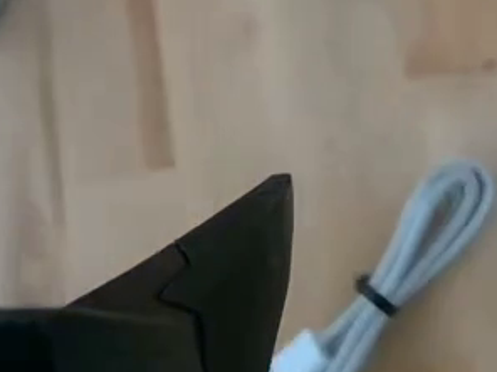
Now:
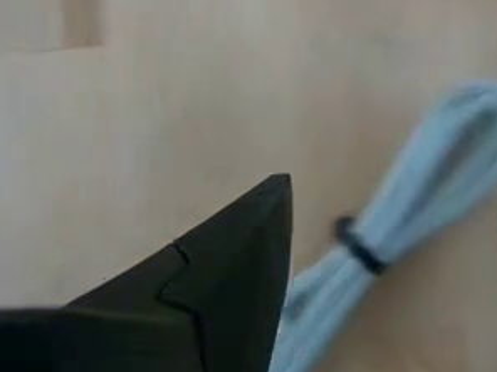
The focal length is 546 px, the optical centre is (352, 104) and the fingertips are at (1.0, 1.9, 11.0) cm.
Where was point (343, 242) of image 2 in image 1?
[362, 293]
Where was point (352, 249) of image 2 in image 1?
[370, 297]
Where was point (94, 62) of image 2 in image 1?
[170, 179]
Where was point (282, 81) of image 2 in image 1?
[305, 176]
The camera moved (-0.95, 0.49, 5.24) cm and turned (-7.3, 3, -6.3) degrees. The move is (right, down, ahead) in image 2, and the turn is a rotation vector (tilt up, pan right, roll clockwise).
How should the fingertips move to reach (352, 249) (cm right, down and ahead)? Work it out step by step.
Match in image 1: (370, 297)
Lens distortion: small
Without the rotation = (370, 297) rotated by (7.3, -3, 6.3) degrees = (324, 221)
Disparity in x = 324 − 352 = -28 px
Pixels from centre = 324 − 352 = -28 px
Depth = (focal length × move right − pixels from centre × move ahead) ÷ disparity = (546 × (-0.95) − (-28) × 5.24) ÷ (-28) = (-518.7 − (-146.72)) ÷ (-28) = -371.98 ÷ (-28) = 13.3 cm
Right of the camera = (x − centre x) × depth ÷ focal length = (352 − 352) × 13.3 ÷ 546 = 0.0 cm
Down from the camera = (y − centre y) × depth ÷ focal length = (249 − 104) × 13.3 ÷ 546 = 3.5 cm
Offset = (right, down, depth) − fingertips = (0.0, 3.5, 13.3) − (1.0, 1.9, 11.0) = (-1.0, 1.6, 2.3) cm
Would closing now pinch that exact spot? no
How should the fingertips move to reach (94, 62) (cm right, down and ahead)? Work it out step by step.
Match in image 1: (170, 179)
Lens distortion: small
Without the rotation = (170, 179) rotated by (7.3, -3, 6.3) degrees = (136, 88)
Disparity in x = 136 − 94 = 42 px
Pixels from centre = 136 − 352 = -216 px
Depth = (focal length × move right − pixels from centre × move ahead) ÷ disparity = (546 × (-0.95) − (-216) × 5.24) ÷ 42 = (-518.7 − (-1131.84)) ÷ 42 = 613.14 ÷ 42 = 14.6 cm
Right of the camera = (x − centre x) × depth ÷ focal length = (94 − 352) × 14.6 ÷ 546 = -6.9 cm
Down from the camera = (y − centre y) × depth ÷ focal length = (62 − 104) × 14.6 ÷ 546 = -1.1 cm
Offset = (right, down, depth) − fingertips = (-6.9, -1.1, 14.6) − (1.0, 1.9, 11.0) = (-7.9, -3.0, 3.6) cm
Would closing now pinch that exact spot? no
